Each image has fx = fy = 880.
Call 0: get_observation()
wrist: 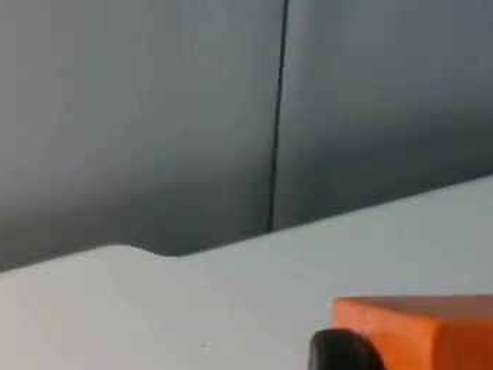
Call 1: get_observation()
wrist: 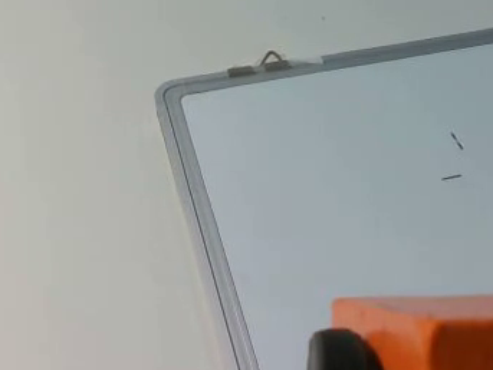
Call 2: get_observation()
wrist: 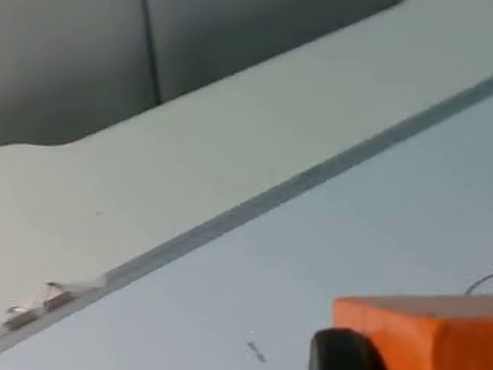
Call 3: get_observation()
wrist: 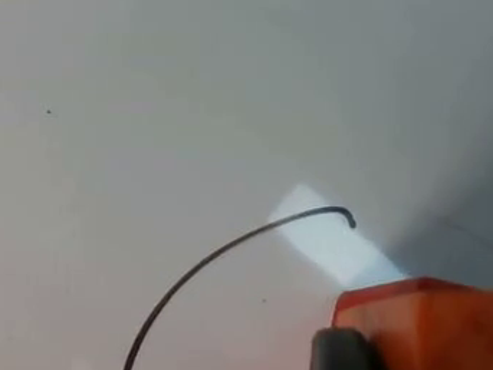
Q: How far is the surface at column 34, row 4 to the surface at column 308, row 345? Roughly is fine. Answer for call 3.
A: 4 inches.
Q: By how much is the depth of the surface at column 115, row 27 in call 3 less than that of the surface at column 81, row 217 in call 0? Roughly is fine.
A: 21 inches.
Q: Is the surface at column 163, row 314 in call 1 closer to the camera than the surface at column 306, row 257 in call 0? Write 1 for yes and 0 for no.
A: 1
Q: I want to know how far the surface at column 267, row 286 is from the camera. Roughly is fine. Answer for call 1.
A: 20 inches.
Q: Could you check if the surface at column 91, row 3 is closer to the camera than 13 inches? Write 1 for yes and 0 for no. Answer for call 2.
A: 0
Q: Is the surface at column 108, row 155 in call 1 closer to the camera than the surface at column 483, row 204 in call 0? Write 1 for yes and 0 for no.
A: 1
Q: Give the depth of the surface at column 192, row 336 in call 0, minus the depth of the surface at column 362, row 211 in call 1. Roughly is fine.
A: 5 inches.
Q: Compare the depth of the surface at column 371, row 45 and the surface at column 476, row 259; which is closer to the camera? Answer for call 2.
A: The surface at column 476, row 259.
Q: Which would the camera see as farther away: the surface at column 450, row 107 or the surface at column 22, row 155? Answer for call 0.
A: The surface at column 450, row 107.
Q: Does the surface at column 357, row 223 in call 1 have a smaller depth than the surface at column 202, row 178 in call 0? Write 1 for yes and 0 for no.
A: 1
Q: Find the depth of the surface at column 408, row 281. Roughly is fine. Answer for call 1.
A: 20 inches.
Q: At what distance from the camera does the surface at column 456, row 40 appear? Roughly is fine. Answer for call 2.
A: 31 inches.
